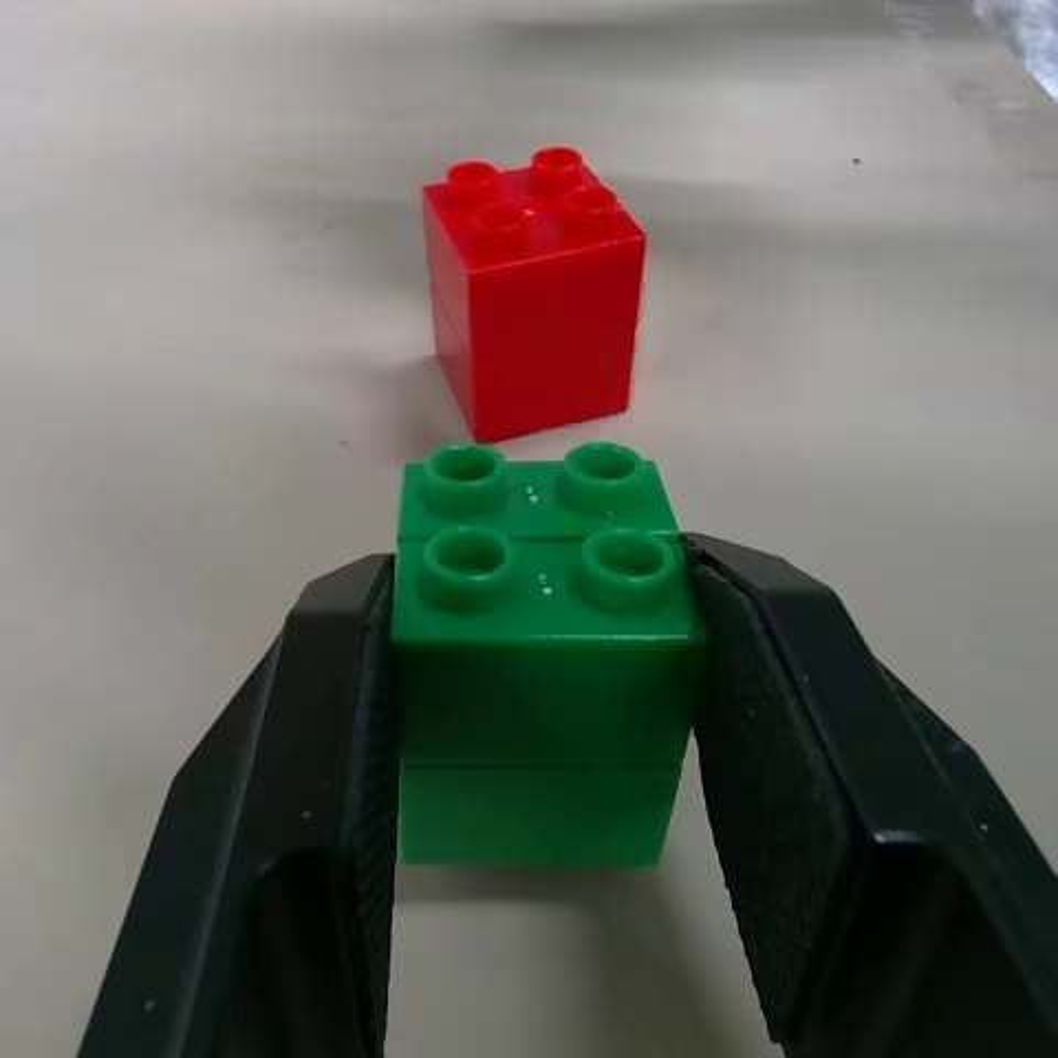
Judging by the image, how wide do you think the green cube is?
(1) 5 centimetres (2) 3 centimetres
(2)
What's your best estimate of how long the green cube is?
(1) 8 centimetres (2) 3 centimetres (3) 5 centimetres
(3)
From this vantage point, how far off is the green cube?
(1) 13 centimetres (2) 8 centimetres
(2)
